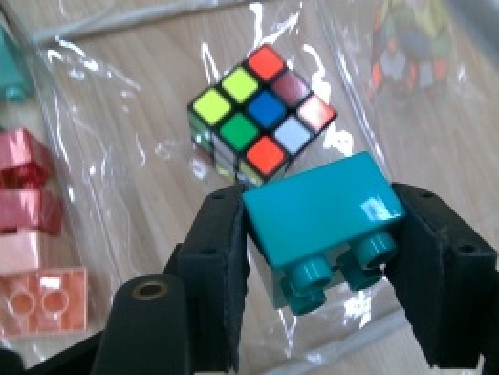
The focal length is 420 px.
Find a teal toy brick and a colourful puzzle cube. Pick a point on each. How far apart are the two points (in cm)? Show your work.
Teal toy brick: at (320, 219), depth ≈ 8.8 cm
Colourful puzzle cube: at (259, 115), depth ≈ 21.1 cm
Offset across the image ≈ 4.7 cm
Depth offset = 21.1 - 8.8 = 12.3 cm
Straight-line distance = √(offset across the image² + depth offset²) = √(4.7² + 12.3²) = 13.2 cm
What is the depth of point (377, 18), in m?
0.309
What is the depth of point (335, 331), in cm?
25.0
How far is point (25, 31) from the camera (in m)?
0.258
